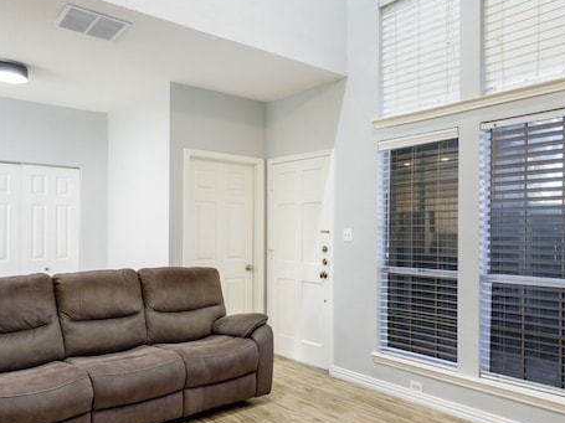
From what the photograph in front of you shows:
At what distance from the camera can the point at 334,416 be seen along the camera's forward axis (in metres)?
3.27

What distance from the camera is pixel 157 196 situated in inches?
183

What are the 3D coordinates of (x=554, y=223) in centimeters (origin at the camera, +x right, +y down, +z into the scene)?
(170, 8, 280)

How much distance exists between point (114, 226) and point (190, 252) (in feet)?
4.57

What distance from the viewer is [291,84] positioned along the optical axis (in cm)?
450

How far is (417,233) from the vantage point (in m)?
3.64

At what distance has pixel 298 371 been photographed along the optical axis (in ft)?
14.4

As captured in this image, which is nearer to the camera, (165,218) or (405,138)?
(405,138)

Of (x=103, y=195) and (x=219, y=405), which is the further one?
(x=103, y=195)

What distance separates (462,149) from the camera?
3307mm

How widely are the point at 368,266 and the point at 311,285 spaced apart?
0.80 metres

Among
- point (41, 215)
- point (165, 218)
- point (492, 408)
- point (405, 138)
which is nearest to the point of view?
point (492, 408)

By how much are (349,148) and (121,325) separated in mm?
2384

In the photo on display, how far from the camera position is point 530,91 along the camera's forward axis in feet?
9.57

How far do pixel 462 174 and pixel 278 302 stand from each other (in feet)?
8.06

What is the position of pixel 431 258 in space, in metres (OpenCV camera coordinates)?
(1.16, 0.37, 3.53)

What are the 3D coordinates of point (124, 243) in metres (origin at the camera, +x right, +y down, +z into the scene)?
(-1.72, 0.36, 5.25)

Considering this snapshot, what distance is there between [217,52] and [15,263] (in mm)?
3234

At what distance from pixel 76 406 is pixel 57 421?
4.5 inches

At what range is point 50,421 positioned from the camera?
2609 mm

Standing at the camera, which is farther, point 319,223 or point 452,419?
point 319,223

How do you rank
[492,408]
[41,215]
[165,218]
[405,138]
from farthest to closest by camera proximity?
[41,215]
[165,218]
[405,138]
[492,408]

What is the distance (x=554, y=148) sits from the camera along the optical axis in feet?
9.29
